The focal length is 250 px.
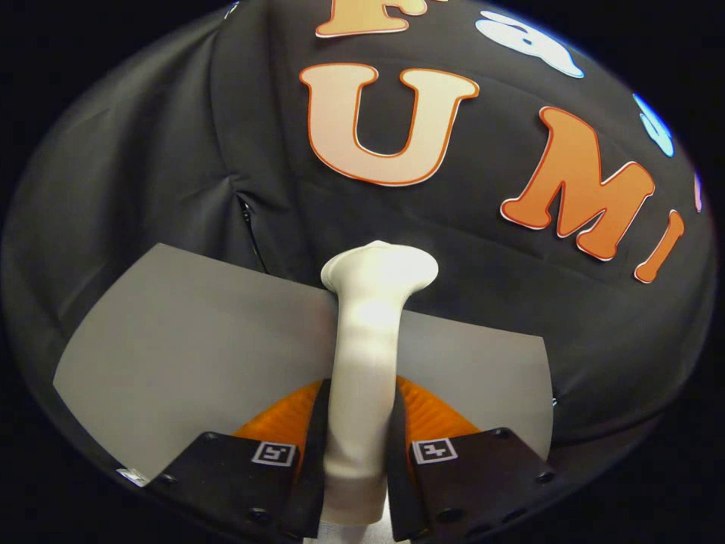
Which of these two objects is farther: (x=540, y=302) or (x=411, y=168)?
(x=540, y=302)

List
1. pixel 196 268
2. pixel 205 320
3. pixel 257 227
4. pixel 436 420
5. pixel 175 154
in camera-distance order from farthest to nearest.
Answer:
pixel 257 227, pixel 175 154, pixel 196 268, pixel 205 320, pixel 436 420

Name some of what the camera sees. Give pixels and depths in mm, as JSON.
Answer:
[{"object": "black cloth wall", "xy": [170, 151], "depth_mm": 372}, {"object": "bare grey tabletop", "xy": [184, 341], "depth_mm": 167}, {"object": "garment steamer", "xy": [368, 355], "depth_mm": 121}]

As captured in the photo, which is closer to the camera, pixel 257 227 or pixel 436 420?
pixel 436 420

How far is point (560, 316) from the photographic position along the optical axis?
20.92 inches

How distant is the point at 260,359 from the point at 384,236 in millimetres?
468

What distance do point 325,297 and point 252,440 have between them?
0.562 ft

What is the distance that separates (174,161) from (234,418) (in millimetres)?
614

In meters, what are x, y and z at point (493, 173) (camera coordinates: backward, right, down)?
(-0.382, 0.245, -0.214)

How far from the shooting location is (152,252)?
0.833 feet

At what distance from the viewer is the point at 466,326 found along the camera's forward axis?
21.8 cm

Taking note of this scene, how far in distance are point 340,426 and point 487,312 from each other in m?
0.643

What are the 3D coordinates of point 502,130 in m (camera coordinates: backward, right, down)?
(-0.317, 0.250, -0.293)

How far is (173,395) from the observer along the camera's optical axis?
125 millimetres

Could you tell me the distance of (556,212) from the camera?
0.370 metres

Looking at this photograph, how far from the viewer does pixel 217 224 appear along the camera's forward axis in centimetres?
59.5

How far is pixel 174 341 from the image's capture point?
163 millimetres

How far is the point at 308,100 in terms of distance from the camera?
1.313 ft
